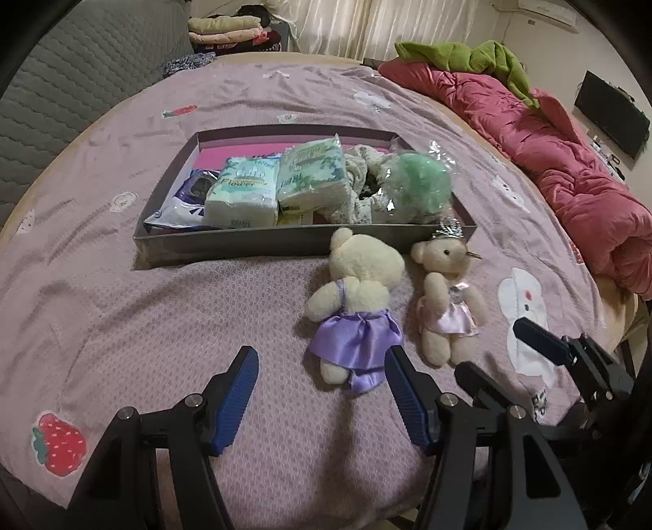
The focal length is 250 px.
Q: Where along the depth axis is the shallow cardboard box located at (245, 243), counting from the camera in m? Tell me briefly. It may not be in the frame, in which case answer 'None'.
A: Roughly 0.174 m from the viewpoint.
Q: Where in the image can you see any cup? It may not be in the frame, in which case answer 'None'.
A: None
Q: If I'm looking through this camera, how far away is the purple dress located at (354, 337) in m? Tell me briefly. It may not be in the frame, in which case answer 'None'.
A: 0.146 m or so.
